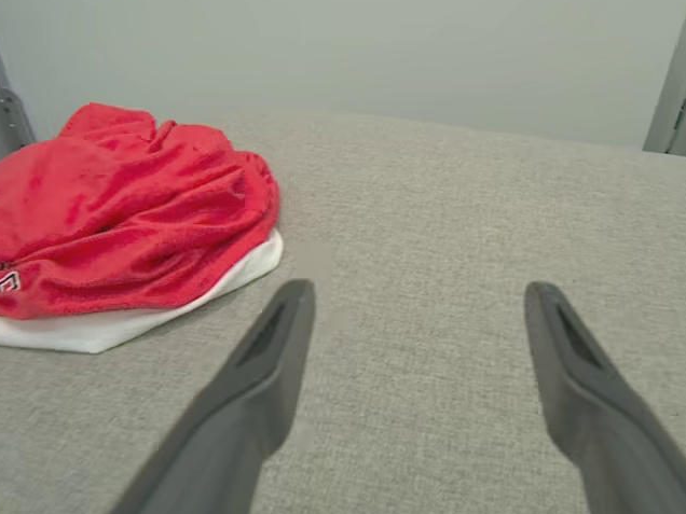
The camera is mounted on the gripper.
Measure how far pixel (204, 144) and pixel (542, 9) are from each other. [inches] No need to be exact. Roughly 20 inches.
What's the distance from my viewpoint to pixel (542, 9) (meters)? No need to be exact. Its depth is about 0.61 meters.
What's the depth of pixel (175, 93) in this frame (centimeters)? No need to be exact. The depth is 81 centimeters.
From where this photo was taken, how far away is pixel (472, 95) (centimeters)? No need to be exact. Somewhere near 69 centimeters.
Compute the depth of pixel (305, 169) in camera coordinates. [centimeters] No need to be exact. 36 centimeters, roughly.
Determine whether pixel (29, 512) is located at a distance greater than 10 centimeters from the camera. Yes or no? yes
